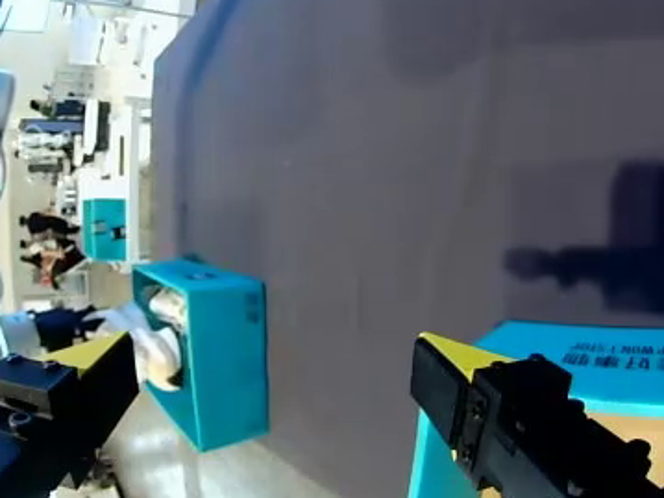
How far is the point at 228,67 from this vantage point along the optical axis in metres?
0.706

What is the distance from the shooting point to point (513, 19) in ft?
0.985

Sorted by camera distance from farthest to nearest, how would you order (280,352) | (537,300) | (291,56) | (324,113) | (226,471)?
(226,471) > (280,352) > (291,56) > (324,113) > (537,300)

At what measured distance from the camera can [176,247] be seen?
95.9cm

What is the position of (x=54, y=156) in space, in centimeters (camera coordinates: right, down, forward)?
(-453.4, -140.3, 512.3)

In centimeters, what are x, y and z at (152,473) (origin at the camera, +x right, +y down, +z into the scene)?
(-245.2, 343.4, 467.1)

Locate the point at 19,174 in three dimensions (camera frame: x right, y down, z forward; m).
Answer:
(-5.801, -1.198, 5.508)

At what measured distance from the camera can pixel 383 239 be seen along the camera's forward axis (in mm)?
457

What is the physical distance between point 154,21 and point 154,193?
9.420ft

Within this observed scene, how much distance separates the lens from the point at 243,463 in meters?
2.501

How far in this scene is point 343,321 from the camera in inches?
20.32

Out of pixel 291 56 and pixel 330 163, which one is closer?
pixel 330 163

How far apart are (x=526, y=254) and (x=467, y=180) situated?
0.310 feet

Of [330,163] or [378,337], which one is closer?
[378,337]

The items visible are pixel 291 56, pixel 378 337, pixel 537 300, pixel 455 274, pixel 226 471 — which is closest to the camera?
pixel 537 300

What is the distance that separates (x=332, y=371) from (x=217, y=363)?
19.4cm

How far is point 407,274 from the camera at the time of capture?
0.434 meters

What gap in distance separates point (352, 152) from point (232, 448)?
110.16 inches

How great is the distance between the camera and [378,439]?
1.570 ft

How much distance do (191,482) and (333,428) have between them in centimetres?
390.3

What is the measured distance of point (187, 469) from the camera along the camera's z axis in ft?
11.263

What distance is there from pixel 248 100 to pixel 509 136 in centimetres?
48.3

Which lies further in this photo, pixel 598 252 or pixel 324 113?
pixel 324 113
